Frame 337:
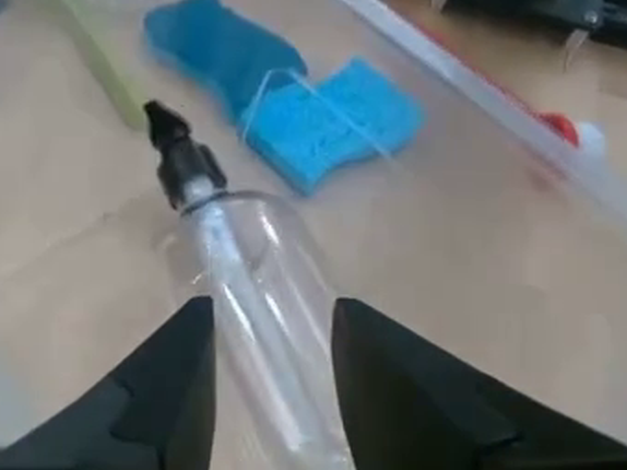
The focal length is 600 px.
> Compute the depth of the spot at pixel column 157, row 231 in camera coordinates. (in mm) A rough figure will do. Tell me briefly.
Maybe 323 millimetres.
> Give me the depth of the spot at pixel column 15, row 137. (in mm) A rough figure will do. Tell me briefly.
334 millimetres from the camera.
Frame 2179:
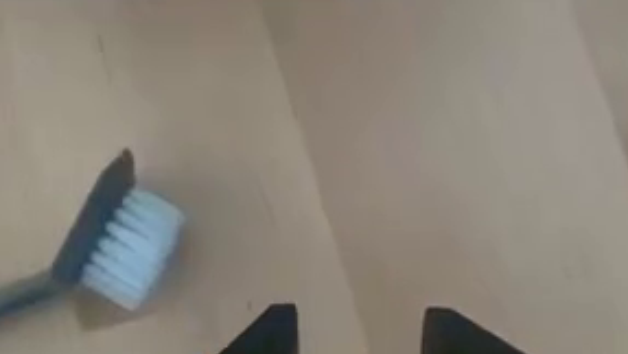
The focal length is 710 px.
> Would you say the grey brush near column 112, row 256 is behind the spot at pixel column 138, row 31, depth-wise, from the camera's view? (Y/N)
N
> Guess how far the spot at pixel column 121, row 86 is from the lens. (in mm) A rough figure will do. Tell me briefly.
250 millimetres, roughly.
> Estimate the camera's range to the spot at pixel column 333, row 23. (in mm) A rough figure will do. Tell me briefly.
239 millimetres, roughly.
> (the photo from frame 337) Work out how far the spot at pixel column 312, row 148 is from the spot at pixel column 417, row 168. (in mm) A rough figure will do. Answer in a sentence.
My estimate is 73 millimetres.
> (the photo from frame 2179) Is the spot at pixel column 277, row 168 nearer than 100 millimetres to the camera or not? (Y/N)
N
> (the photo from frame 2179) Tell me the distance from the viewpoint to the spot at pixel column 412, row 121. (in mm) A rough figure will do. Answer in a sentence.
The depth is 231 millimetres.
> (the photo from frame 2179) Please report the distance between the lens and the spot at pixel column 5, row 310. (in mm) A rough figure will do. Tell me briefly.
Roughly 245 millimetres from the viewpoint.
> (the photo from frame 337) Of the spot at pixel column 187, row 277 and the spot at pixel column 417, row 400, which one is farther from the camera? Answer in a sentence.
The spot at pixel column 187, row 277 is farther.
